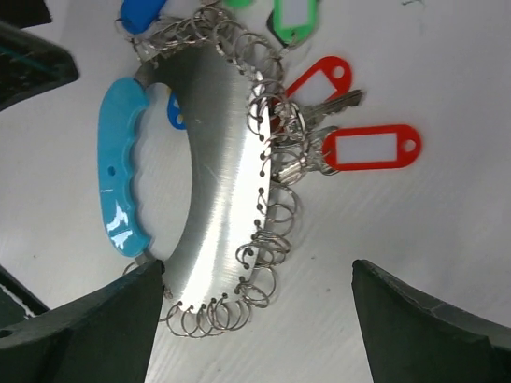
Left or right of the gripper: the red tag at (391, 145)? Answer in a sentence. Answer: With respect to the fingers, the red tag at (391, 145) is located on the right.
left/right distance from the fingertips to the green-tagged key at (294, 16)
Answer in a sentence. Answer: The arm's lateral step to align the jaws with the green-tagged key at (294, 16) is 19 millimeters right.
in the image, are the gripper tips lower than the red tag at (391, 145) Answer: Yes.
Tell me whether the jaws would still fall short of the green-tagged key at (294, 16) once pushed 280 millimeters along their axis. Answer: no
